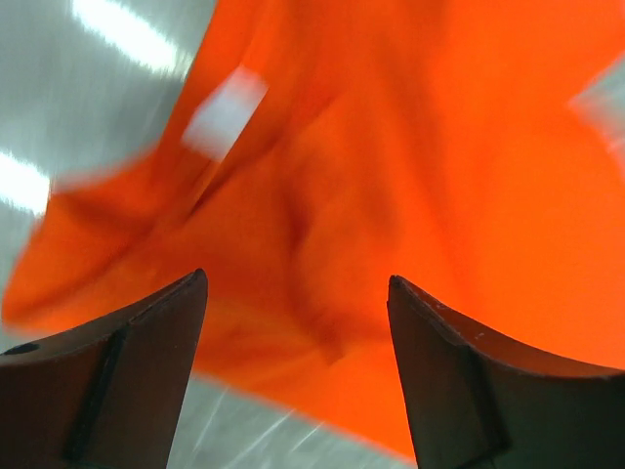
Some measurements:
If the gripper stays put, must the little white tag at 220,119 move to the right to align with it? (yes/no)
Answer:
Yes.
Tell me: right or left, which direction moves the gripper toward the orange fabric at 415,146?
Answer:
right
Is it true that advancing the gripper 0.06 m would make its fingertips undershoot the orange fabric at 415,146? (yes/no)
Answer:
Yes.
